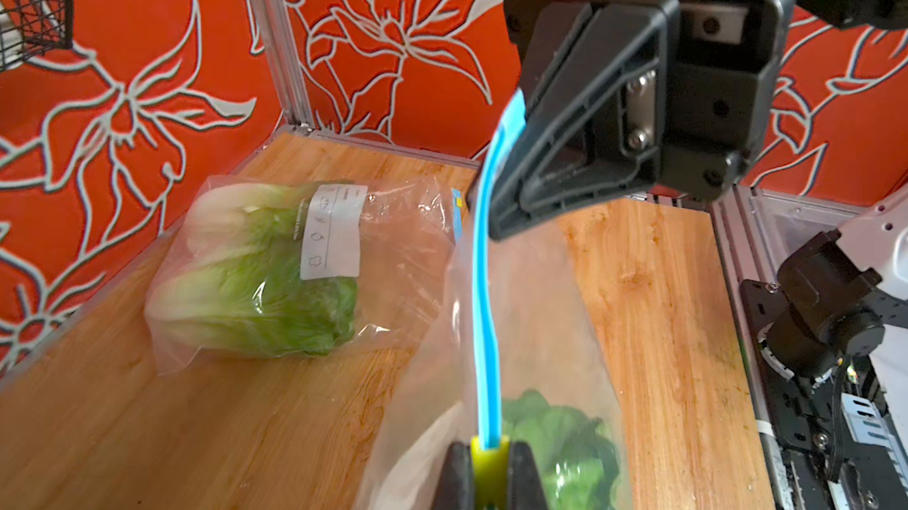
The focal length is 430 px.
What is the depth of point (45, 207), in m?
0.433
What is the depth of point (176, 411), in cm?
39.3
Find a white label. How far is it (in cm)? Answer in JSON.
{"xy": [336, 203], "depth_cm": 45.7}
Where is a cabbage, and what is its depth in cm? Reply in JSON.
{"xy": [235, 301], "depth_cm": 38.0}
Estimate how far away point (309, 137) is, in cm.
74.1
